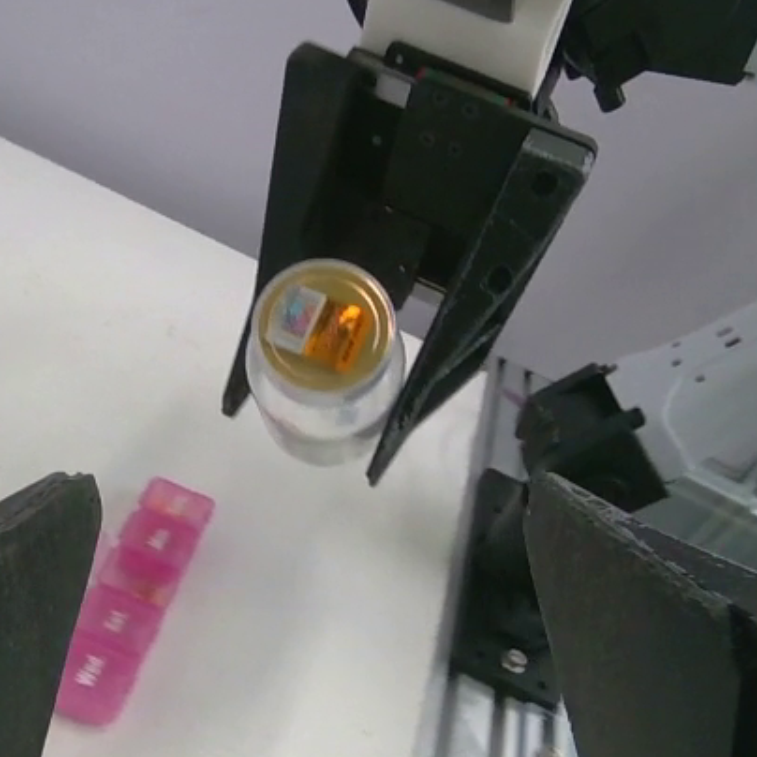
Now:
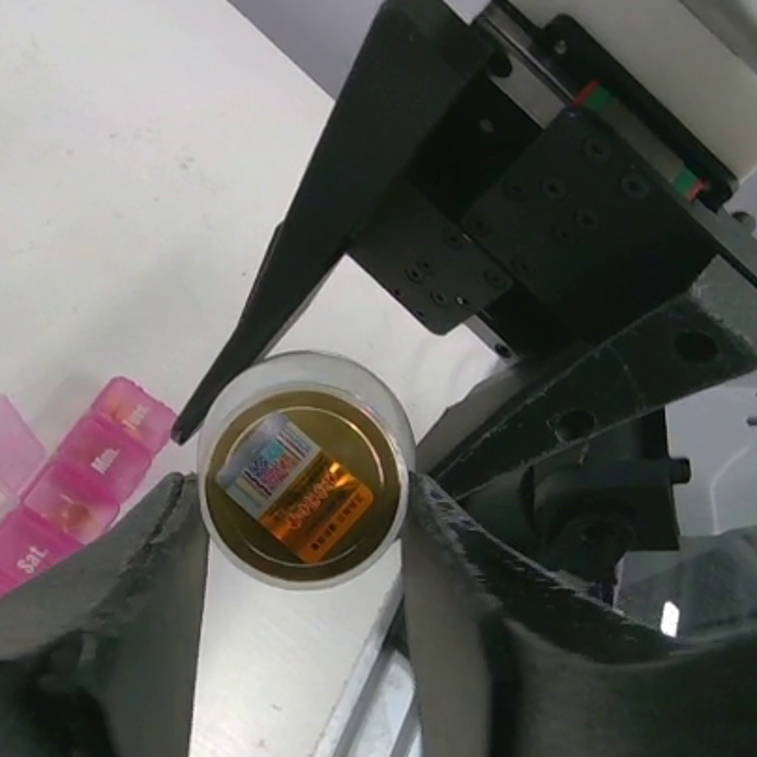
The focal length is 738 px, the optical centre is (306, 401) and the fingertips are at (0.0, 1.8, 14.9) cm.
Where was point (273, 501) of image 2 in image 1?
[307, 338]
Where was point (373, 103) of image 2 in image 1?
[299, 117]
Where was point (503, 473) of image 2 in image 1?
[466, 337]
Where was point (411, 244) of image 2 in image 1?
[359, 242]
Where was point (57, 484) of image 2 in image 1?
[123, 562]
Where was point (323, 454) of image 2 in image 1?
[330, 298]
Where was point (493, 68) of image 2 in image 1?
[365, 81]
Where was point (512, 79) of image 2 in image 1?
[378, 86]
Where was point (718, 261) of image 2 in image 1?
[534, 130]
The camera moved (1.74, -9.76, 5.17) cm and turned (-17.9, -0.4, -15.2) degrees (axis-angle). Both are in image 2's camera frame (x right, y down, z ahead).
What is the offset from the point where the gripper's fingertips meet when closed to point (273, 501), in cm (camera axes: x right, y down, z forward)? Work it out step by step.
Match in image 1: (307, 338)
Lens distortion: small
With the camera's turn undone = (307, 338) rotated by (17.9, 0.4, 15.2) degrees = (362, 98)
Parallax in y = 98 - 501 = -403 px
Pixels from centre = 98 - 401 = -303 px
Depth = (focal length · move down - pixels from centre · move ahead) / parallax = (738 · (-9.76) - (-303) · 5.17) / (-403) = (-7202.88 - (-1566.51)) / (-403) = -5636.37 / (-403) = 14.0 cm
Right of the camera = (x - centre x) · depth / focal length = (273 - 306) · 14.0 / 738 = -0.6 cm
Down from the camera = (y - centre y) · depth / focal length = (501 - 401) · 14.0 / 738 = 1.9 cm
From the fingertips = (right, down, depth) - fingertips = (-0.6, 1.9, 14.0) - (0.0, 1.8, 14.9) = (-0.6, 0.1, -0.9) cm
Between the fingers? yes
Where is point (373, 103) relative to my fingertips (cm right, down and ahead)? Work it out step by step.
Match in image 1: (299, 117)
Lens distortion: small
With the camera's turn undone = (299, 117) rotated by (17.9, 0.4, 15.2) degrees = (427, -181)
Parallax in y = -181 - 103 = -284 px
Pixels from centre = -181 - 401 = -582 px
Depth = (focal length · move down - pixels from centre · move ahead) / parallax = (738 · (-9.76) - (-582) · 5.17) / (-284) = (-7202.88 - (-3008.94)) / (-284) = -4193.94 / (-284) = 14.8 cm
Right of the camera = (x - centre x) · depth / focal length = (373 - 306) · 14.8 / 738 = 1.3 cm
Down from the camera = (y - centre y) · depth / focal length = (103 - 401) · 14.8 / 738 = -6.0 cm
From the fingertips = (right, down, depth) - fingertips = (1.3, -6.0, 14.8) - (0.0, 1.8, 14.9) = (1.3, -7.8, -0.1) cm
Between the fingers? no
